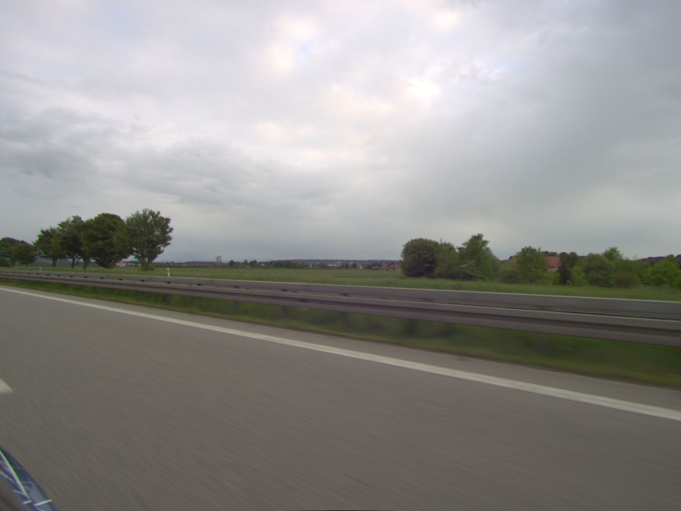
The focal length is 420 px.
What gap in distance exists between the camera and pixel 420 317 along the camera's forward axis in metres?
7.40

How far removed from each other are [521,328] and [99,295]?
659 inches

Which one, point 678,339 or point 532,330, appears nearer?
point 678,339

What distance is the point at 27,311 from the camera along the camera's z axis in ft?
42.3

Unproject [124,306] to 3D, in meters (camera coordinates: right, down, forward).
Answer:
(-6.93, 1.60, 13.76)

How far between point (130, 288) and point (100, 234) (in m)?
68.0

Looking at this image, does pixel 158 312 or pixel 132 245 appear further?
pixel 132 245

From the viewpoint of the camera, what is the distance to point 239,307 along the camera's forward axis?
38.2 feet

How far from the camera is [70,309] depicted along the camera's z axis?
43.0 feet

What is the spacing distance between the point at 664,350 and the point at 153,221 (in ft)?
226

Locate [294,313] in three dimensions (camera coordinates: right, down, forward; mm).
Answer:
(-1155, 1439, 10819)

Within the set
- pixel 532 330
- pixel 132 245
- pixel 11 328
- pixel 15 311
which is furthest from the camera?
pixel 132 245

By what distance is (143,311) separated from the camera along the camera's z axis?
40.5 ft

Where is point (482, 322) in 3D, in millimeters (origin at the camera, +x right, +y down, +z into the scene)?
(2224, 1018, 6608)

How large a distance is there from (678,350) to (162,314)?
11349mm

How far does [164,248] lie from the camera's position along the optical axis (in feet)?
216

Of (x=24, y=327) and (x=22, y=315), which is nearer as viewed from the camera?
(x=24, y=327)

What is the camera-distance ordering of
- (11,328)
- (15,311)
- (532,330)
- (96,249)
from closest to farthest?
(532,330), (11,328), (15,311), (96,249)

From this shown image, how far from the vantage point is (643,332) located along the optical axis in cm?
528

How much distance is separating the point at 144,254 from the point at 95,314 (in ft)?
200

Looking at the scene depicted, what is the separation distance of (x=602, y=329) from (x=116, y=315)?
11.3 meters

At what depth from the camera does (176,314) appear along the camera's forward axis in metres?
11.7

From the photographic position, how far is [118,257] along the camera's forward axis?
76.1m
